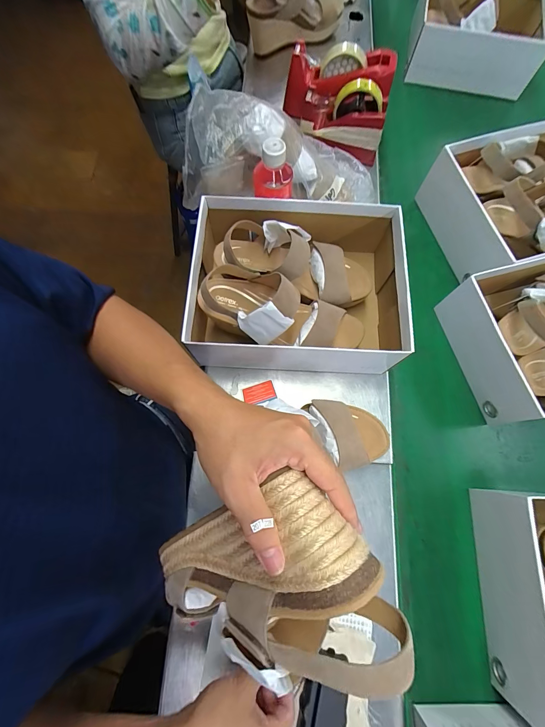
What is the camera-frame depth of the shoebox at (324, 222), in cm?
46.8
